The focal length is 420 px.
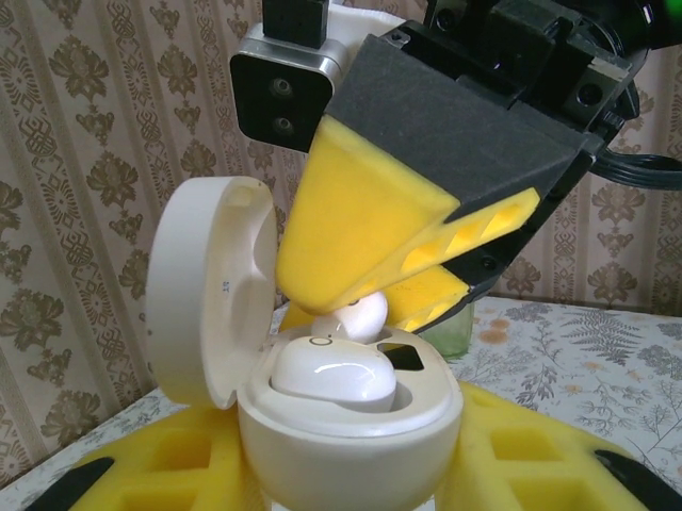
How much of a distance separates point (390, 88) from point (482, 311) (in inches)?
25.22

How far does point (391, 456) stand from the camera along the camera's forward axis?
0.062 metres

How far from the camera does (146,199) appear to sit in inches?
23.07

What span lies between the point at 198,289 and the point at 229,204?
0.019 m

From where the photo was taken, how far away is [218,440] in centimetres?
7.2

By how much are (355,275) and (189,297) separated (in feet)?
0.112

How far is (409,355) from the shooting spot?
0.086 m

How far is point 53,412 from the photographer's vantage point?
1.635 ft

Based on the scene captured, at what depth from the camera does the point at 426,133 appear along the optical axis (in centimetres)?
8.6

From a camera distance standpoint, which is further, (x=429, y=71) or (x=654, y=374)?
(x=654, y=374)

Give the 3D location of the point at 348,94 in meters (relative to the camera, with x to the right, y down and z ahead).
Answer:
(0.001, -0.035, 0.090)

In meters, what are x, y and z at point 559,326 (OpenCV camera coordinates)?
(0.316, 0.103, 0.606)

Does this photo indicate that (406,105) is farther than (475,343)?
No

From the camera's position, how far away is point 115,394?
56.1cm

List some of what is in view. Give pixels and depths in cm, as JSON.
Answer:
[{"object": "open charging case", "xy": [352, 448], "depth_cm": 6.2}]

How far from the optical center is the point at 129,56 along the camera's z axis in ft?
1.818

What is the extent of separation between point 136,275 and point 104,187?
125 millimetres

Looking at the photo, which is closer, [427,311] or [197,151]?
[427,311]
